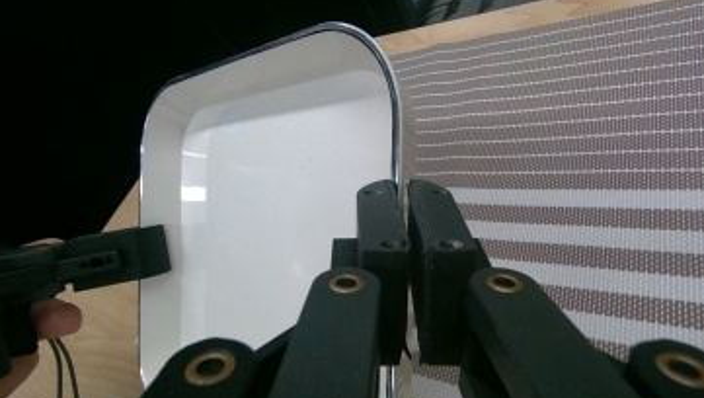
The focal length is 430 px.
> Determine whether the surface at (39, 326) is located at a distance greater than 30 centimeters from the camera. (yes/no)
no
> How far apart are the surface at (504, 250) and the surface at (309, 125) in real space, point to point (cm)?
12.7 centimeters
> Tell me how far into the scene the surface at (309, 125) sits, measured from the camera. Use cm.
17.7 centimeters
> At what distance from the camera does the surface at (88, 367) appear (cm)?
35.7 centimeters
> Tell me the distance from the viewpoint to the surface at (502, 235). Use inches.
9.2 inches
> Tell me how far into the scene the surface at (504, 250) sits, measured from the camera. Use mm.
228 millimeters
